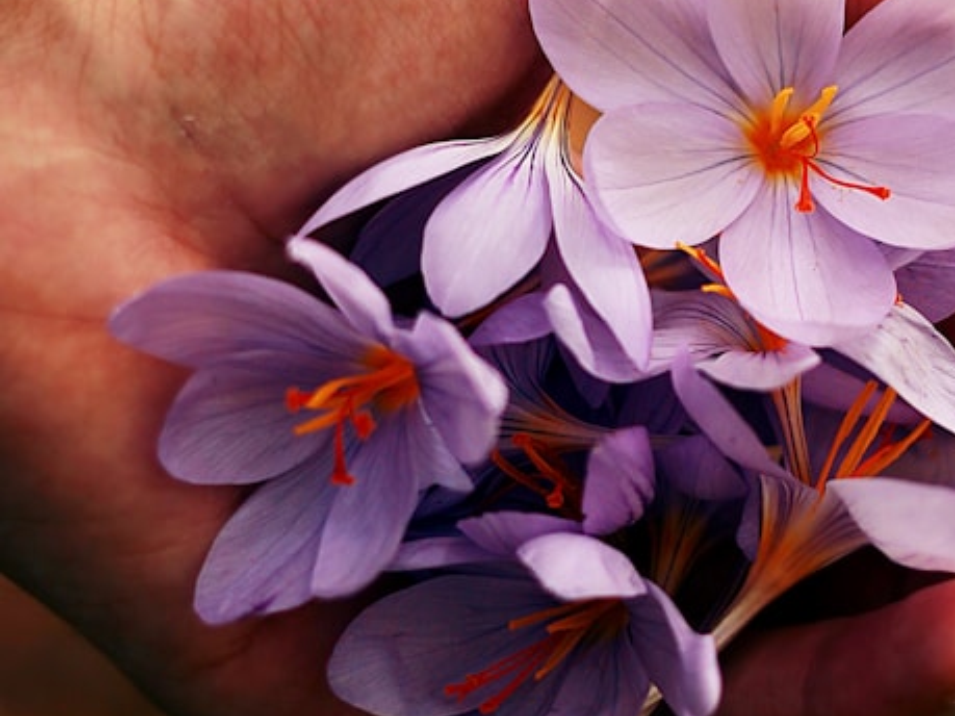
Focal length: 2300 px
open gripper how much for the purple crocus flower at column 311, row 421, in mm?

40 mm

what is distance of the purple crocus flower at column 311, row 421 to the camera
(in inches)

11.0 in

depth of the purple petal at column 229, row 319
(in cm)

27.1 cm

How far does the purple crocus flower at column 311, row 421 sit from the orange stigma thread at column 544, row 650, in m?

0.042 m

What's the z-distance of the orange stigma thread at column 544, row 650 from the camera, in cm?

29.0 cm

